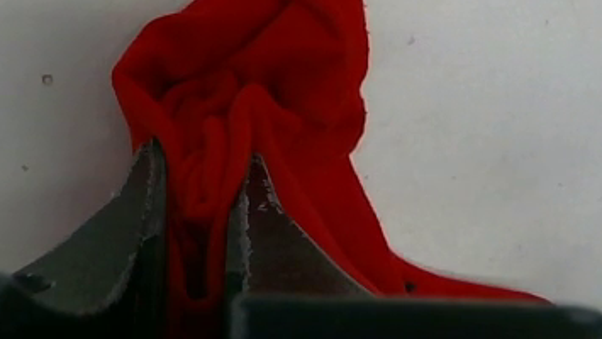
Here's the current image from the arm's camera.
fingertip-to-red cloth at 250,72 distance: 3.2 cm
